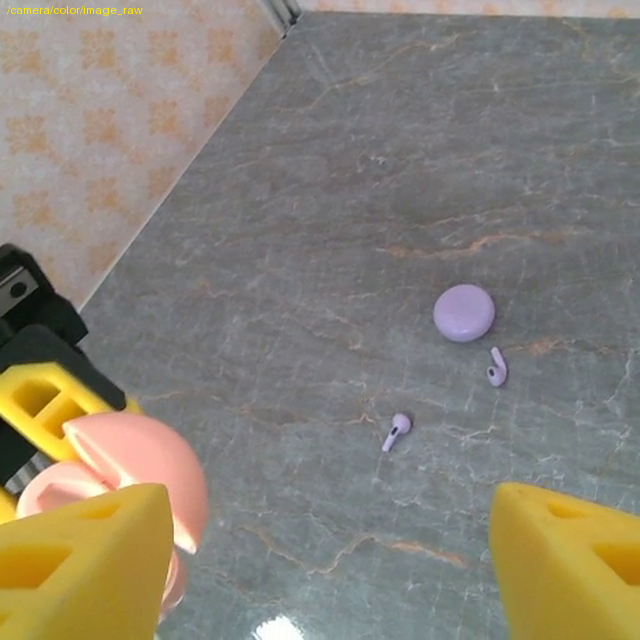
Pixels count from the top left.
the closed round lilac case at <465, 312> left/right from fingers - 11.0 cm right.
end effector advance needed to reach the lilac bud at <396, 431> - 27.2 cm.
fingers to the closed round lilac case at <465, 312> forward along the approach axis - 32.1 cm.
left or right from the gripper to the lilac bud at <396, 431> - Right.
